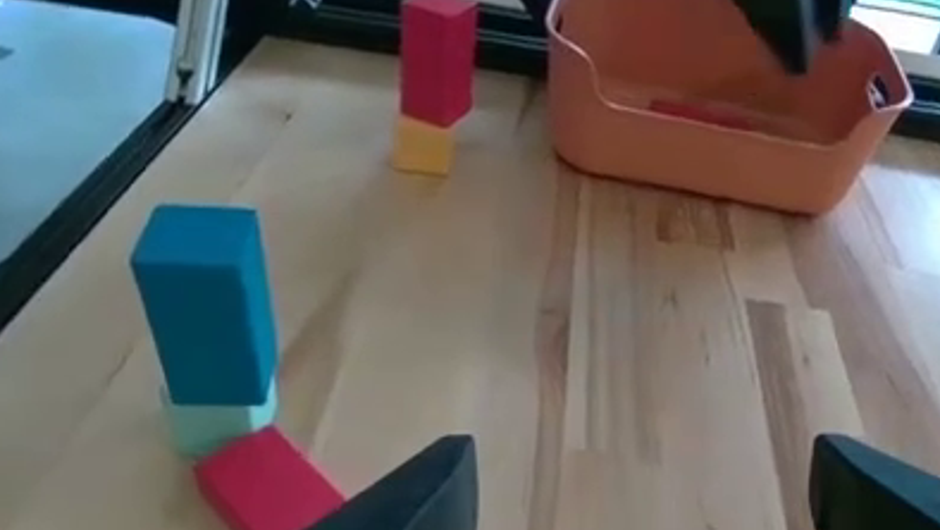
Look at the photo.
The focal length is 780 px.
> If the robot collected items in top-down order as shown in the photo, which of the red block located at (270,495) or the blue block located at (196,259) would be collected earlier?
The blue block
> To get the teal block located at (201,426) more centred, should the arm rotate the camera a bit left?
Yes
